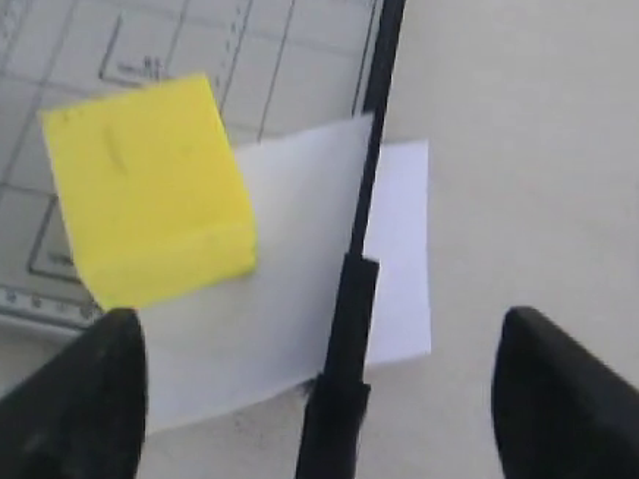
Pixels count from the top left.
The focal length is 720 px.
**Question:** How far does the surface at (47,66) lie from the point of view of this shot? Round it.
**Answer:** About 34 centimeters

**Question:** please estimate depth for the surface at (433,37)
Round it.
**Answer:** About 40 centimeters

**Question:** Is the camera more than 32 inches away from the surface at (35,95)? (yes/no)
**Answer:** No

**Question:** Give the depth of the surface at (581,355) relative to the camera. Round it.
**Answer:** About 10 centimeters

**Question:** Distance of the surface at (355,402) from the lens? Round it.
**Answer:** About 26 centimeters

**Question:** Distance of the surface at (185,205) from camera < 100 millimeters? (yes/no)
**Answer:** No

